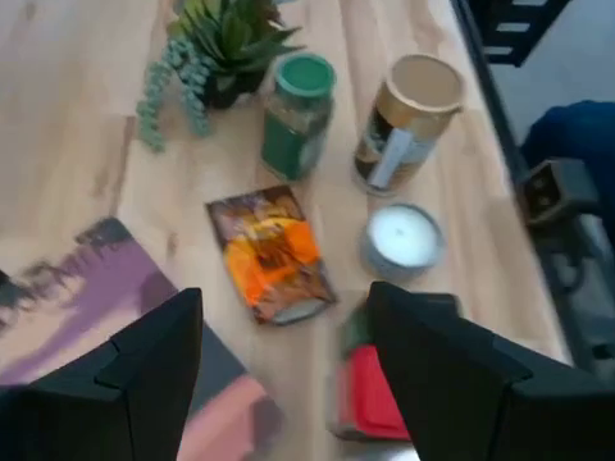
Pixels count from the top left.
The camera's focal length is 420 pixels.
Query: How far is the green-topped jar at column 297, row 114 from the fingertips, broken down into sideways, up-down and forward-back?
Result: 27 millimetres to the right; 34 millimetres up; 226 millimetres forward
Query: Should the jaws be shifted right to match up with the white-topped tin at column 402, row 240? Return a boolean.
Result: true
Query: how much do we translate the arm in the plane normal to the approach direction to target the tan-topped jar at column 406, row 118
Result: 104 millimetres to the right; 33 millimetres up
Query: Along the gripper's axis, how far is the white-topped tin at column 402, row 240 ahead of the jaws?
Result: approximately 214 millimetres
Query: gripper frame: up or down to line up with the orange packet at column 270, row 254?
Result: down
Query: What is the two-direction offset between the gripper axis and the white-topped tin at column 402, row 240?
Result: 114 millimetres to the right; 62 millimetres down
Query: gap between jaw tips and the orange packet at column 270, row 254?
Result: approximately 229 millimetres
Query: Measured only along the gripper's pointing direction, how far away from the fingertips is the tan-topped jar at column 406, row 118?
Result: approximately 211 millimetres
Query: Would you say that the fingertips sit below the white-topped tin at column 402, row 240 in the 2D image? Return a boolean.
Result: true
